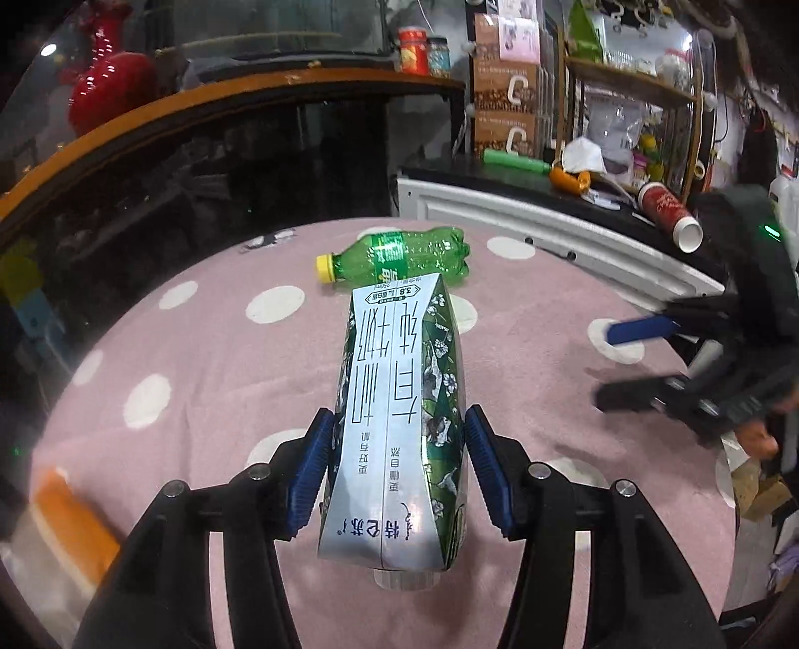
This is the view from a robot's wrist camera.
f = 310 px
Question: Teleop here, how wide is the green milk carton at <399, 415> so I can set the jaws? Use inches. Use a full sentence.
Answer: The breadth of the green milk carton at <399, 415> is about 1.9 in.

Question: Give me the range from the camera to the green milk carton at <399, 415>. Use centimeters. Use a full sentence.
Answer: The depth of the green milk carton at <399, 415> is 10.4 cm.

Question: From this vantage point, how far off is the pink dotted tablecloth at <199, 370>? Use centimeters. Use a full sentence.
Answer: Relative to the camera, the pink dotted tablecloth at <199, 370> sits at a depth of 25.7 cm.

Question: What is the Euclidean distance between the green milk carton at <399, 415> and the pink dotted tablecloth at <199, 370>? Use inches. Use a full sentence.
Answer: A string stretched from the green milk carton at <399, 415> to the pink dotted tablecloth at <199, 370> would measure 9.9 in.

